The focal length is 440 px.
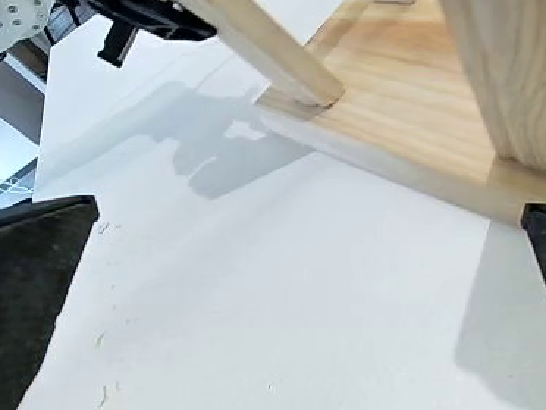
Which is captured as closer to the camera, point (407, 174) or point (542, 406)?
point (542, 406)

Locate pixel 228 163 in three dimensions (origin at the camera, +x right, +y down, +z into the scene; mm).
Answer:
(-31, -29, 311)

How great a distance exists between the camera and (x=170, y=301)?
0.26m

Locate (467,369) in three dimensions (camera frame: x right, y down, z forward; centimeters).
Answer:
(7.0, 5.9, 15.8)

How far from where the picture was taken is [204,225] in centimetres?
28.4

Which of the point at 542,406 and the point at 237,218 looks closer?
the point at 542,406

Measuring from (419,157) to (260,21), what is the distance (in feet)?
0.32

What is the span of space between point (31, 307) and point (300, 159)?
0.677 feet

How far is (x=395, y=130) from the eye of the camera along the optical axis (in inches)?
8.69

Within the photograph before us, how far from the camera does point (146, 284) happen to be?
28.0 cm

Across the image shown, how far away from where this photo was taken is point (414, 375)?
167 mm

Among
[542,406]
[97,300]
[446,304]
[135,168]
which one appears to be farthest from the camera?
[135,168]

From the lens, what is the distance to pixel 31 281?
0.267 ft

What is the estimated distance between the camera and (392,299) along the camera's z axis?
189mm

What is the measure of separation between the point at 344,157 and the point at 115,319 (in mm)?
164

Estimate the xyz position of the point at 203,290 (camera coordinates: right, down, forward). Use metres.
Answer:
(-0.038, 0.046, 0.251)

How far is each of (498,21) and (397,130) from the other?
4.15 inches

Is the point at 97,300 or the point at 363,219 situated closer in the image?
the point at 363,219

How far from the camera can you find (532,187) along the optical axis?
0.545ft

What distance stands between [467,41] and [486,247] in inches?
3.48

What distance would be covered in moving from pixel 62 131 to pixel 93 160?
109mm

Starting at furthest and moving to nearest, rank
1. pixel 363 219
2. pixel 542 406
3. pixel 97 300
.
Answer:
pixel 97 300
pixel 363 219
pixel 542 406

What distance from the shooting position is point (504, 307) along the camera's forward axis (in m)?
0.16
